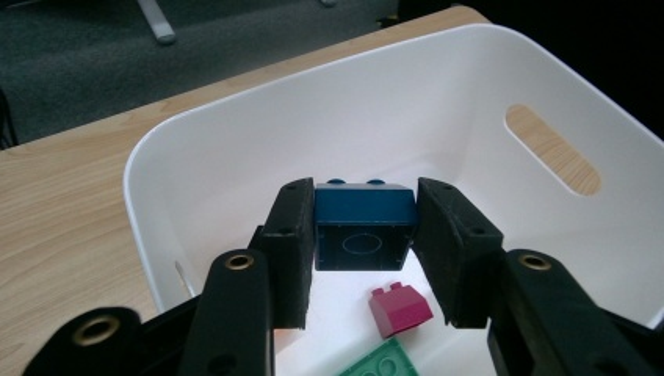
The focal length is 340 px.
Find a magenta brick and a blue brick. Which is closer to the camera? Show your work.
Magenta brick: pixel (400, 309), depth ≈ 23.5 cm
Blue brick: pixel (362, 224), depth ≈ 9.7 cm
Depths: 9.7 < 23.5
Answer: blue brick
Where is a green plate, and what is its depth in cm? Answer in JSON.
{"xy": [384, 361], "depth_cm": 23.5}
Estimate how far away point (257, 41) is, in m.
1.38
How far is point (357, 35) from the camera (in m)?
1.49
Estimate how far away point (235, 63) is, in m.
1.30
